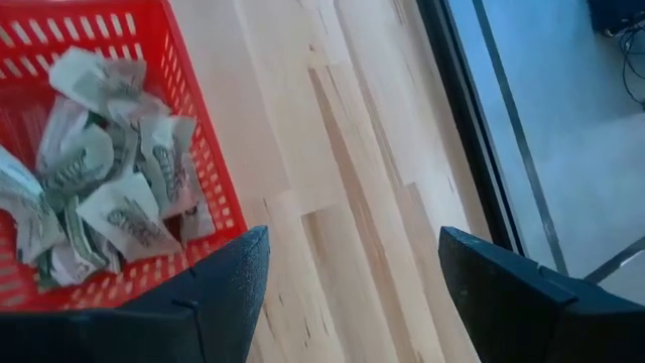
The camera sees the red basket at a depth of 184 mm.
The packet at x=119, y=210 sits 170 mm from the camera.
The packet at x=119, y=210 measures 30 mm across.
